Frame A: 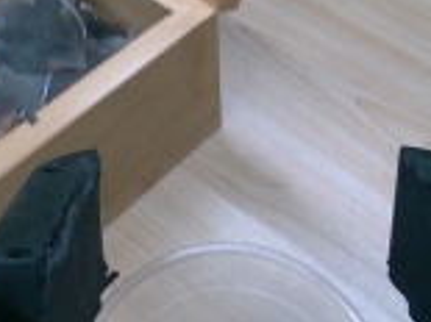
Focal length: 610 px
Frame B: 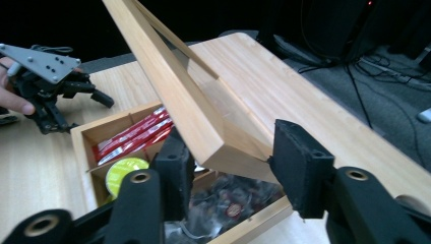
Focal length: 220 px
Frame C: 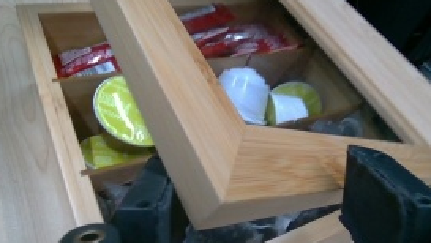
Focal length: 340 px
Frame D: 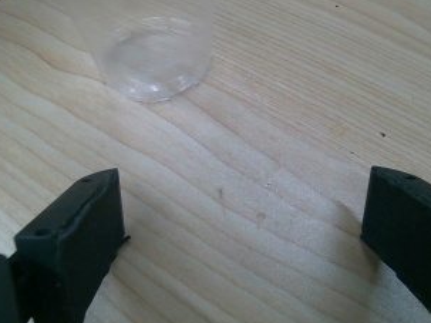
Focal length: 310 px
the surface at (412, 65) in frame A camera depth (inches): 12
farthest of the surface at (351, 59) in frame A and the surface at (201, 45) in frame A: surface at (351, 59) in frame A
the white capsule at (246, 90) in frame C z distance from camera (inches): 10
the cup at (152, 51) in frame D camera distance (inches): 5
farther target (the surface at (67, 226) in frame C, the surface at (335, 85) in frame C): surface at (335, 85) in frame C
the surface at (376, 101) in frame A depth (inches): 12
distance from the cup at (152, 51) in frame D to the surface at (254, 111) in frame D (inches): 2
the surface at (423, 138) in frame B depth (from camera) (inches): 48
